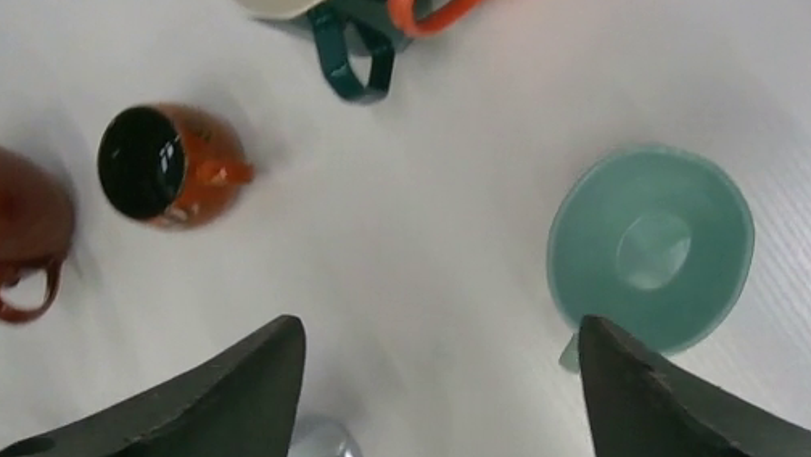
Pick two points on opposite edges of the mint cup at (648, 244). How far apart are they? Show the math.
True size: about 8.5 cm
Edge pixels: (556, 216), (747, 274)
Size in the image = sqrt((747 - 556)^2 + (274 - 216)^2) = 200 px
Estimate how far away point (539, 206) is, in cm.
35.5
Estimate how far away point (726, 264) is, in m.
0.278
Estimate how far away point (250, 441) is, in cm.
10.7
